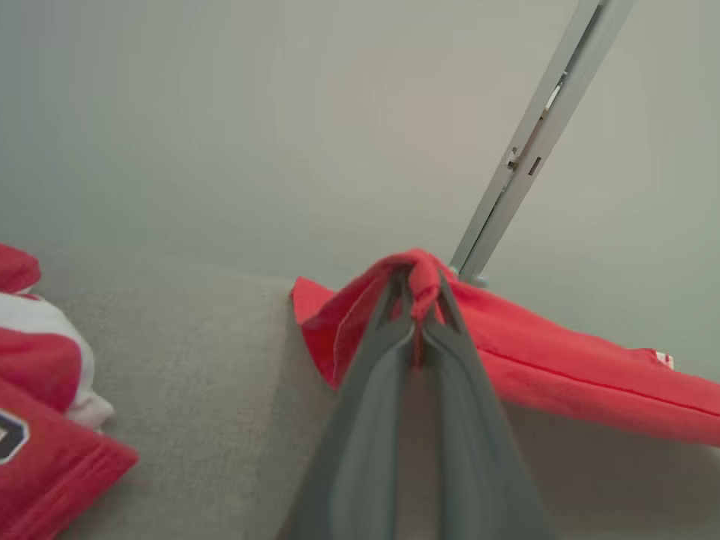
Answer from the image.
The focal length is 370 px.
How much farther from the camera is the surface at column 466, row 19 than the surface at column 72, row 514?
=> 13.0 inches
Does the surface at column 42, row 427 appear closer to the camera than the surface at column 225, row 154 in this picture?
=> Yes
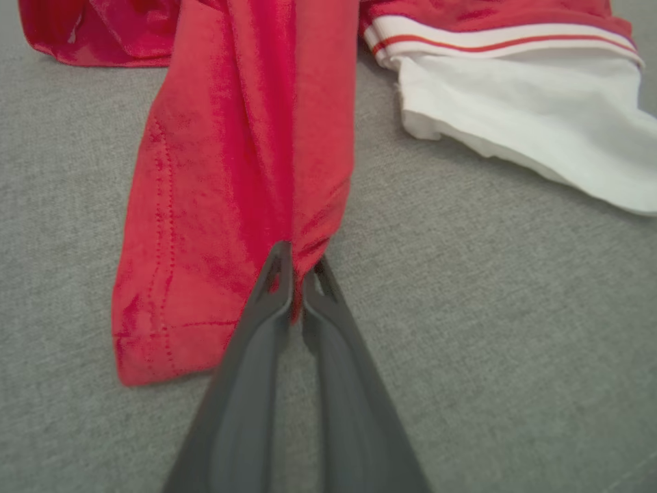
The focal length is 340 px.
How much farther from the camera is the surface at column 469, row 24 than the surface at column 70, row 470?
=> 3.6 inches
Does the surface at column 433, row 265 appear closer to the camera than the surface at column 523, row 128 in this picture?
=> Yes
